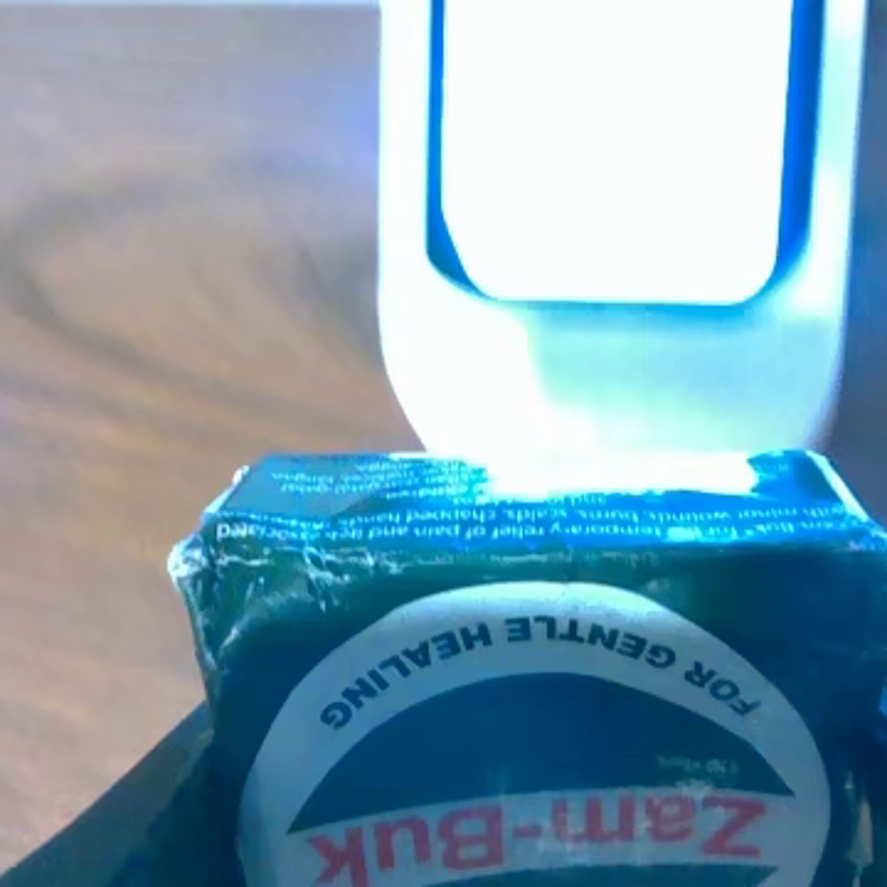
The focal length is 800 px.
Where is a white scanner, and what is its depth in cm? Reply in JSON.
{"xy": [617, 134], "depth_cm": 14.3}
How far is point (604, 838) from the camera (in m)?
0.07
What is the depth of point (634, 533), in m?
0.07
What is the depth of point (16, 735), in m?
0.22
